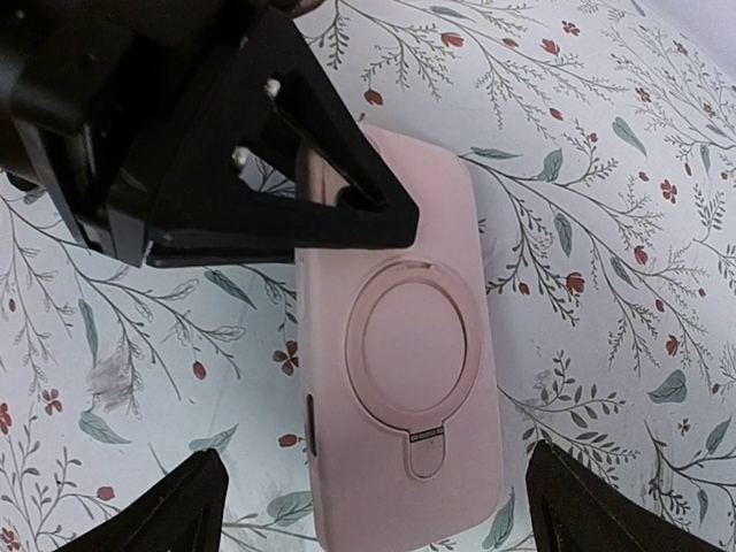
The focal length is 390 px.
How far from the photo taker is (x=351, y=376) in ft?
0.372

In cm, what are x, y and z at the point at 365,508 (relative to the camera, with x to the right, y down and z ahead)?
(-0.1, 7.4, 10.9)

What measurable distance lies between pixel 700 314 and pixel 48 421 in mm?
374

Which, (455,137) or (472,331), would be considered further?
(455,137)

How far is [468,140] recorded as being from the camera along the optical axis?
0.195 metres

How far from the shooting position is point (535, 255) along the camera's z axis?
18.2 centimetres

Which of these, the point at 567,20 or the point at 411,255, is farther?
the point at 567,20

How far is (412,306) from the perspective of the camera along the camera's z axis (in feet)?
0.423

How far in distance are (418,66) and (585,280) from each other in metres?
0.152

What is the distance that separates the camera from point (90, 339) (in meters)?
0.157

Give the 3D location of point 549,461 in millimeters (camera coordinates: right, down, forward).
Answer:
(44, 46, 82)

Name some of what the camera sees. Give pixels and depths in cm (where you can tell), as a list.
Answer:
- ring stand (407, 335)
- pink phone case (450, 230): 14.5 cm

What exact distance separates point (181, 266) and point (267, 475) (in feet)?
0.324

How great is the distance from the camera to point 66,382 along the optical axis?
0.495ft

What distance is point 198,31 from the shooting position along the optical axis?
2.49 inches

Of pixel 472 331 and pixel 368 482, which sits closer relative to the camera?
pixel 368 482

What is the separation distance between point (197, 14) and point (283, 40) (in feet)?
0.089

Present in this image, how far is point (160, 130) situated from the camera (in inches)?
2.53
